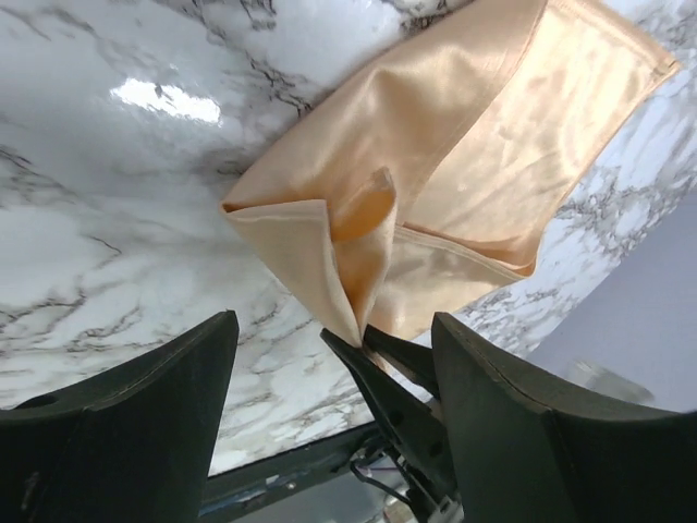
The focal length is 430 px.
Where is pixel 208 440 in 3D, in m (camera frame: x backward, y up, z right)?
(-0.119, -0.049, -0.040)

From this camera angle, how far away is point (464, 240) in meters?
0.30

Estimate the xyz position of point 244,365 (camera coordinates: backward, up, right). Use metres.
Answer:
(-0.275, -0.064, -0.069)

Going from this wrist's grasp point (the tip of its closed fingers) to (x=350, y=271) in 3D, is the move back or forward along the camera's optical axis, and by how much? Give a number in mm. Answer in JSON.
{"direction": "forward", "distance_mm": 67}

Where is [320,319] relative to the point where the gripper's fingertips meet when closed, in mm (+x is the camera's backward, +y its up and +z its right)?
(-75, -9, -10)

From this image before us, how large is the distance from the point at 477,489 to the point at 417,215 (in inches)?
7.10

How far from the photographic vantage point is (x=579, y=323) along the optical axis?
0.71m

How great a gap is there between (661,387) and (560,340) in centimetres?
15.4

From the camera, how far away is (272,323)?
260 millimetres

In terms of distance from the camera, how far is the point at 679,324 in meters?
0.61

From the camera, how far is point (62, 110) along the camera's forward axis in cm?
12.5

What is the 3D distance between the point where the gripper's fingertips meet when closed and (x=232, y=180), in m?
0.07

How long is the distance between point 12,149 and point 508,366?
150mm

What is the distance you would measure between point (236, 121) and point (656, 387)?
2.397ft

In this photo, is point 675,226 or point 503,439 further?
point 675,226

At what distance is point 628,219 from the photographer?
516 millimetres

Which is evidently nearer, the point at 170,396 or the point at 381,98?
the point at 170,396

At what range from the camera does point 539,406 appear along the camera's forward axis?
68 mm

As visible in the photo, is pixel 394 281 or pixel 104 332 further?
pixel 394 281

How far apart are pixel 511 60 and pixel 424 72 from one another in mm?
42

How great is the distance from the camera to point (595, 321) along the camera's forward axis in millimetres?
692

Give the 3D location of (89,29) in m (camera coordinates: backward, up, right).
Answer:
(-0.116, 0.065, -0.072)

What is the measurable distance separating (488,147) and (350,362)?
0.477ft

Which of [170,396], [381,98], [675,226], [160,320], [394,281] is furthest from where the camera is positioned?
[675,226]

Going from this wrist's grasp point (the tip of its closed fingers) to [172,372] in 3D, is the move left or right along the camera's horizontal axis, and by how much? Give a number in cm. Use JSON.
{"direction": "left", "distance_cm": 3.4}

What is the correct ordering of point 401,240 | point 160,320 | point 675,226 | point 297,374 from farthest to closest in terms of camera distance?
point 675,226 → point 297,374 → point 401,240 → point 160,320

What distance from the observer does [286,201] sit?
0.18 metres
